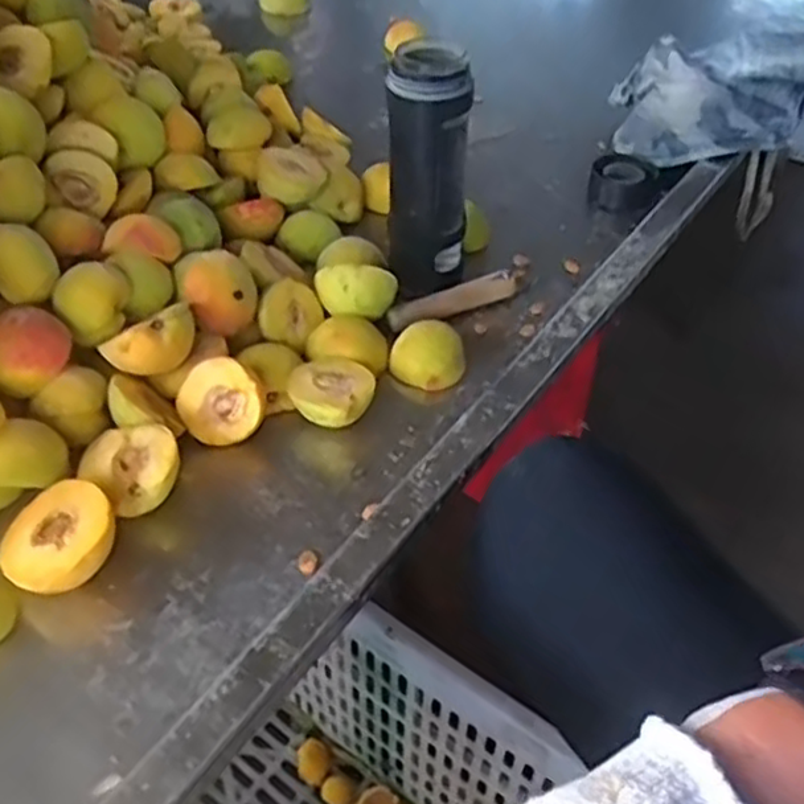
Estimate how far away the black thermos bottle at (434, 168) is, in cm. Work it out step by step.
Edges: (427, 38), (427, 295)
Physical size ≈ 20.4 cm
Apparent size = 295 − 38 = 257 px
Focal length ≈ 840 px
Distance = focal length × physical size ÷ apparent size = 840 × 20.4 ÷ 257 = 66.7 cm
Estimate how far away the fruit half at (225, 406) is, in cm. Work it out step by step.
Edges: (174, 403), (265, 403)
Physical size ≈ 6.5 cm
Apparent size = 265 − 174 = 91 px
Distance = focal length × physical size ÷ apparent size = 840 × 6.5 ÷ 91 = 60.0 cm
